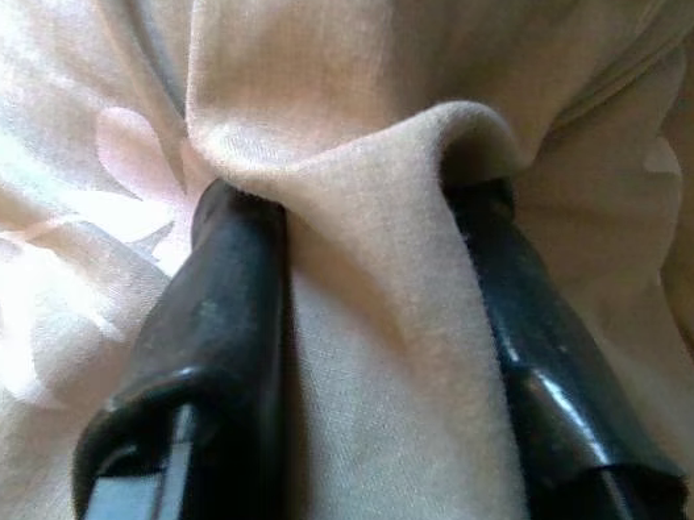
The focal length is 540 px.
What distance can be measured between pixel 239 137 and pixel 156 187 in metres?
0.031

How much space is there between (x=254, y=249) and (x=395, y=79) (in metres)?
0.026

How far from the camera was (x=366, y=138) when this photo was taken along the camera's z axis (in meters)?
0.060

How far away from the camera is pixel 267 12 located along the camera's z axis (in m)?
0.065

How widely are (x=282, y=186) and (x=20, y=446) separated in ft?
0.186

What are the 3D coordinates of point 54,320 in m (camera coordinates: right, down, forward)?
(-0.045, 0.009, 0.081)

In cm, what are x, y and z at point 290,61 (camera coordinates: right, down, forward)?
(-0.7, -2.5, 6.6)

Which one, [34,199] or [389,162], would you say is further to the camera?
[34,199]

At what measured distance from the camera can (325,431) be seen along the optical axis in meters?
0.061

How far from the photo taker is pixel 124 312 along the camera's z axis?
80mm

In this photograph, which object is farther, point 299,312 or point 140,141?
point 140,141

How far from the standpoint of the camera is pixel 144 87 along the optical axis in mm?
88

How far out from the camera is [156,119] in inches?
3.52

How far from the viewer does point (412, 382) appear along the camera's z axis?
0.057m

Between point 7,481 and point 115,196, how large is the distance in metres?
0.046

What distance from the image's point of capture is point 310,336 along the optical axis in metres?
0.063

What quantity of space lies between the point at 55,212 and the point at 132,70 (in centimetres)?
2.7

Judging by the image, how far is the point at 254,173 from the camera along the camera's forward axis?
0.065 meters

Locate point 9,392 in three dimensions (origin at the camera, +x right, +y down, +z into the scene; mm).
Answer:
(-50, 20, 79)

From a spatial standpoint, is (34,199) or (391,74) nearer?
(391,74)
